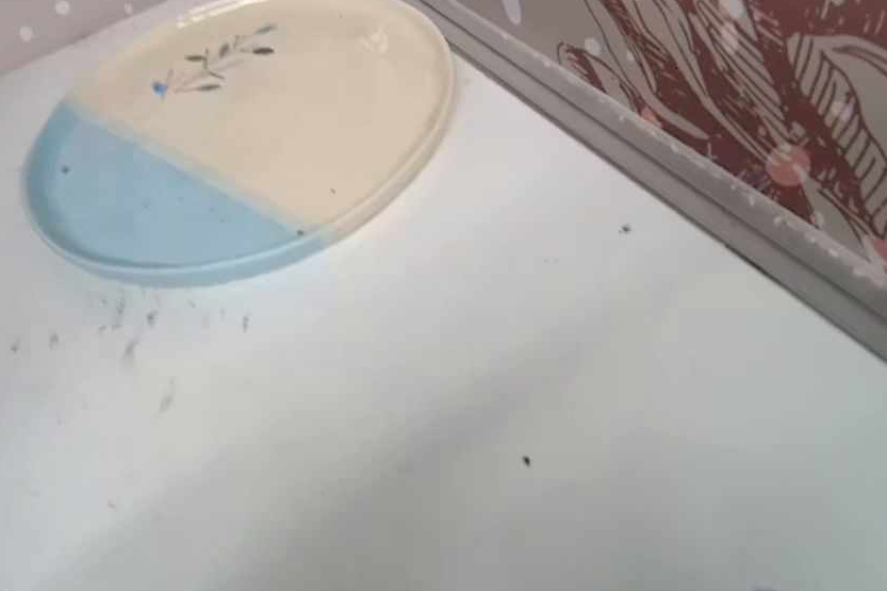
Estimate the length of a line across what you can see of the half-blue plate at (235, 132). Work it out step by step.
Actual size ~ 20.3 cm
Opposite edges: (45, 238), (439, 36)
Size in pixels = sqrt((439 - 45)**2 + (238 - 36)**2) = 443 px
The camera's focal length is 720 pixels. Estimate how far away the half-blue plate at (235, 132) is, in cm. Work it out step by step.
Depth = focal length * actual size / size in pixels = 720 * 20.3 / 443 = 33.0 cm
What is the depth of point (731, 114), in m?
0.324
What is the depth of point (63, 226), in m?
0.317
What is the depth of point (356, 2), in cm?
39.4
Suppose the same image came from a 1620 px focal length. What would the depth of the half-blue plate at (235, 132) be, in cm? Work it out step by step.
Depth = focal length * actual size / size in pixels = 1620 * 20.3 / 443 = 74.2 cm
